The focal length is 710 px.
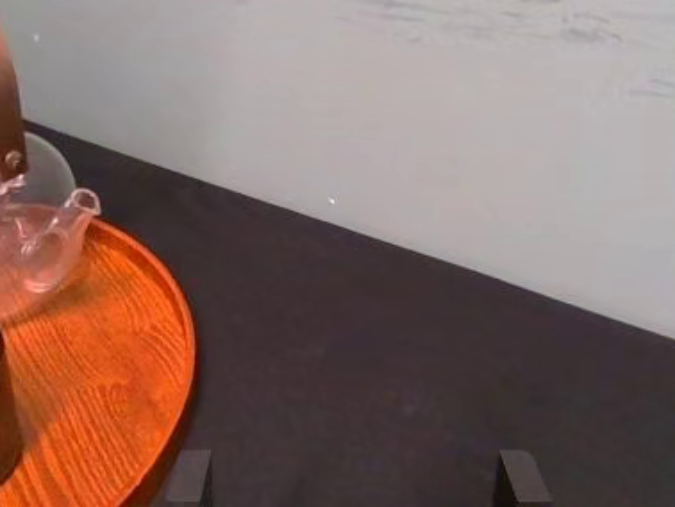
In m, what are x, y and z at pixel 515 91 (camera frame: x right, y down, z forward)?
(0.112, -0.102, 0.446)

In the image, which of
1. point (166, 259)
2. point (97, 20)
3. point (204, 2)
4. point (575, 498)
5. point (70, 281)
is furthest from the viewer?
point (97, 20)

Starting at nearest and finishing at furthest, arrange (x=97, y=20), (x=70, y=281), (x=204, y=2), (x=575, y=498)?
(x=575, y=498) < (x=70, y=281) < (x=204, y=2) < (x=97, y=20)

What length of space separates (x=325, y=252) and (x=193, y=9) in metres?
0.207

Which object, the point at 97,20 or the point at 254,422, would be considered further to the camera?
the point at 97,20

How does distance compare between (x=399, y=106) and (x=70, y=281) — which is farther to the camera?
(x=399, y=106)

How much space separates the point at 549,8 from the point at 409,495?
28.8 cm

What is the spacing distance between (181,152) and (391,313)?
0.247 m

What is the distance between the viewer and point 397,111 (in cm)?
48.7

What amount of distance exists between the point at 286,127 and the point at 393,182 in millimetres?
92

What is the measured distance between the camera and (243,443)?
1.111 ft

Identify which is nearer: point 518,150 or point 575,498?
point 575,498

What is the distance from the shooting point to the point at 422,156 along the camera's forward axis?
0.492 m

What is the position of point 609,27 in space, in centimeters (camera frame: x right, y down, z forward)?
(15.7, -13.1, 40.7)

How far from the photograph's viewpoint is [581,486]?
0.337 m

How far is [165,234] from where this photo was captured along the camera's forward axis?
49.7cm

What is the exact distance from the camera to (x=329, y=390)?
378mm

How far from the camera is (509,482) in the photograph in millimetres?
166

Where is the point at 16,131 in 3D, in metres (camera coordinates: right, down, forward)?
(-0.156, -0.060, 0.340)

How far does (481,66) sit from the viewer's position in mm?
448

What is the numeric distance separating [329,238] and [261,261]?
0.198 feet

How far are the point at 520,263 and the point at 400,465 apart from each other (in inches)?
8.16

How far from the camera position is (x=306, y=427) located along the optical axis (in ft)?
1.152
